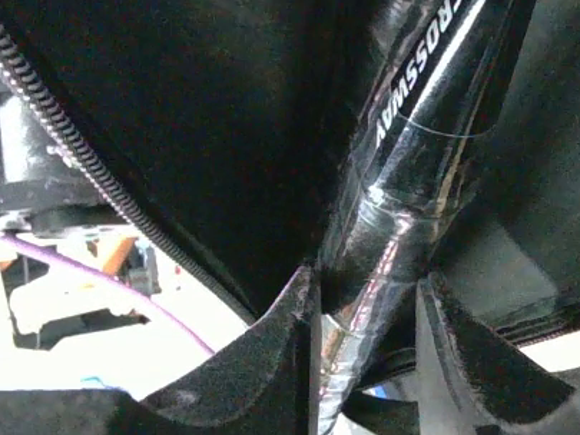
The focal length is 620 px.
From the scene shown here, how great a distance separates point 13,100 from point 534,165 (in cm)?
22.9

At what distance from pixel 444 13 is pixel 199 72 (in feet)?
0.17

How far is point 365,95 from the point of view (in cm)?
12.6

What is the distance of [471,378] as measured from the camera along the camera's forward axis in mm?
79

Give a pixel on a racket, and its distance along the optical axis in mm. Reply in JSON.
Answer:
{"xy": [426, 62], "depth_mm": 107}

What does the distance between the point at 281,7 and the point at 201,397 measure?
82mm

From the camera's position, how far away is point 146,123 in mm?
126

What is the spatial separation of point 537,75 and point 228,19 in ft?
0.25

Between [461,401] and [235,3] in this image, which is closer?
[461,401]

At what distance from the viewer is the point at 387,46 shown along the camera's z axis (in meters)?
0.12

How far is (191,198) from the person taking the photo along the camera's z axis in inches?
5.56

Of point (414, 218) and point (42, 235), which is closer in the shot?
point (414, 218)

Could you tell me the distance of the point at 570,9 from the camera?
5.17 inches

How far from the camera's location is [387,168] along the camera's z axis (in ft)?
0.40

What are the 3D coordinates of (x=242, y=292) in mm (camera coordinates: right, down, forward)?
(-11, 19, 158)

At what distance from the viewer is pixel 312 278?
13.5cm

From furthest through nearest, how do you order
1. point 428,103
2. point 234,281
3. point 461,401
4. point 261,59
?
1. point 234,281
2. point 261,59
3. point 428,103
4. point 461,401

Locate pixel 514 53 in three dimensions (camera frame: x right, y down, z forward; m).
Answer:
(0.040, -0.029, 0.105)
